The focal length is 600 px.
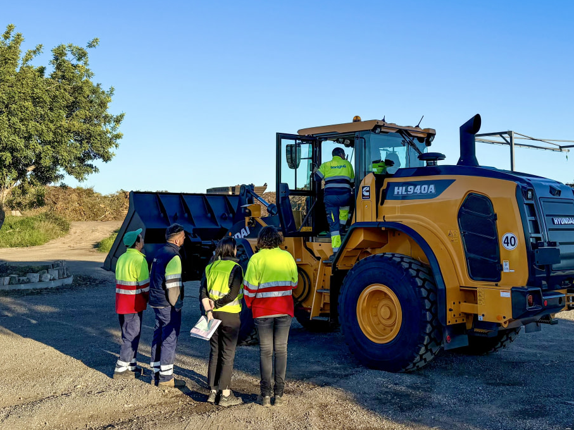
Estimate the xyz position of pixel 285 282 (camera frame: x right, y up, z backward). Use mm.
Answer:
(-12, -655, -5809)

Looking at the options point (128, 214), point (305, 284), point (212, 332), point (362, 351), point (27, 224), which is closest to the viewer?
point (212, 332)

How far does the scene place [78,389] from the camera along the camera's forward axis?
624 centimetres

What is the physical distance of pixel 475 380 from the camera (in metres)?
6.65

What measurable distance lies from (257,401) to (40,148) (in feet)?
35.7

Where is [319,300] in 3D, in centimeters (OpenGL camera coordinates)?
(43, -113, -799)

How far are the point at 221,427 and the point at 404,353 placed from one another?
91.1 inches

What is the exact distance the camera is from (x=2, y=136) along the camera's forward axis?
13687mm

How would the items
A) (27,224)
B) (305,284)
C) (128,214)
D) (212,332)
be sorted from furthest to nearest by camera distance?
1. (27,224)
2. (128,214)
3. (305,284)
4. (212,332)

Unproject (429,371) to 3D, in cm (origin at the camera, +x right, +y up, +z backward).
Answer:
(165, -181, -701)

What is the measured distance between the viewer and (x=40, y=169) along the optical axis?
15638 mm

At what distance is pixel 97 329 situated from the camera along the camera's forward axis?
9.74 meters

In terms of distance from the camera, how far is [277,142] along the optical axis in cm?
827

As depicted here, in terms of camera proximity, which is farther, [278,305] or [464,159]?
[464,159]

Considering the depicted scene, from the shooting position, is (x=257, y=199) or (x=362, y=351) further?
(x=257, y=199)

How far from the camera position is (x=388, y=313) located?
683cm

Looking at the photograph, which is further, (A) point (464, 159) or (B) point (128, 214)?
(B) point (128, 214)

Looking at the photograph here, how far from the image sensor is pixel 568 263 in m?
6.56

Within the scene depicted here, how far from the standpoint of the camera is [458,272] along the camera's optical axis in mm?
6415

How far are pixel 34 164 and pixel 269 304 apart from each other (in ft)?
38.6

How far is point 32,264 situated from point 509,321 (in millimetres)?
17715

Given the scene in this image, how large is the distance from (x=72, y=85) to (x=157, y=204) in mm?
7028

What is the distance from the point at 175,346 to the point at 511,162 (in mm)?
20635
